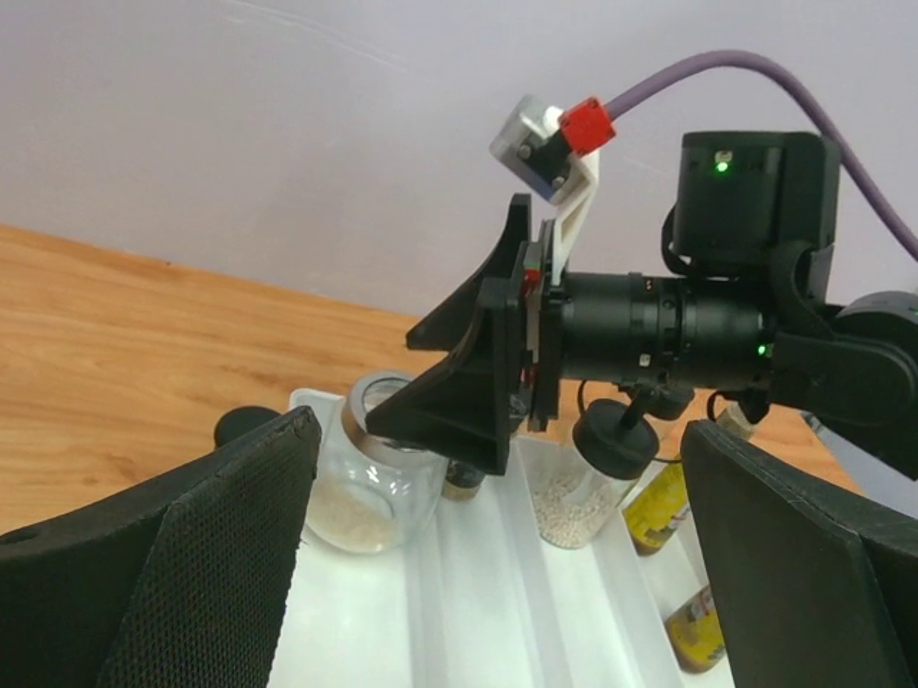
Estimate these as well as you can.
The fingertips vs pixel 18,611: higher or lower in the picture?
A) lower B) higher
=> B) higher
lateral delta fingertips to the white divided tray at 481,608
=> left: 1.8 cm
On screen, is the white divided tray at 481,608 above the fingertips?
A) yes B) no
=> B) no
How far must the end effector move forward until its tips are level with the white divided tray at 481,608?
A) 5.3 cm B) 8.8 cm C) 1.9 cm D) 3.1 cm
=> A) 5.3 cm
